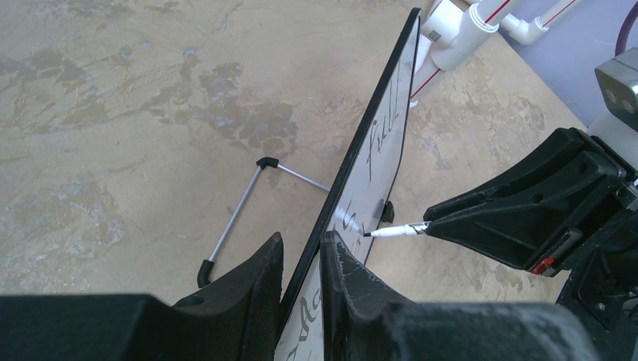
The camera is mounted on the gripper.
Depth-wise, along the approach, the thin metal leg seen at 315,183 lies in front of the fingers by eighteen centimetres.
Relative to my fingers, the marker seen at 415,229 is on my right.
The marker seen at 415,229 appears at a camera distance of twenty-seven centimetres.
